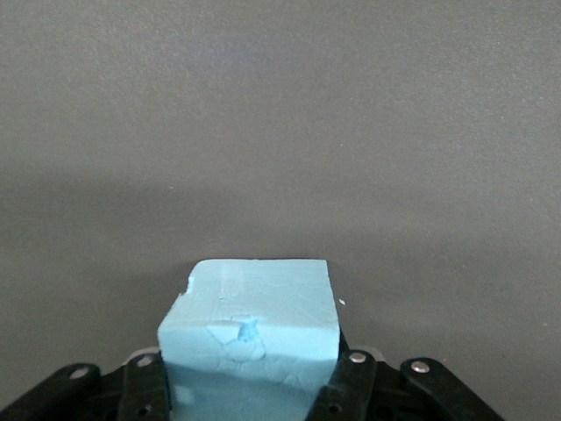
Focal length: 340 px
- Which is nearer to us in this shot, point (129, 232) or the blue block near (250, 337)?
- The blue block near (250, 337) is the nearer one.
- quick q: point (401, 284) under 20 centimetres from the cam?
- yes
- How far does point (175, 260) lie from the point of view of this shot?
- The depth is 16.8 centimetres.
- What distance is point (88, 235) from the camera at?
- About 16.5 centimetres.
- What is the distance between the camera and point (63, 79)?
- Approximately 15.2 centimetres.
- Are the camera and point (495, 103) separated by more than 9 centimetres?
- yes
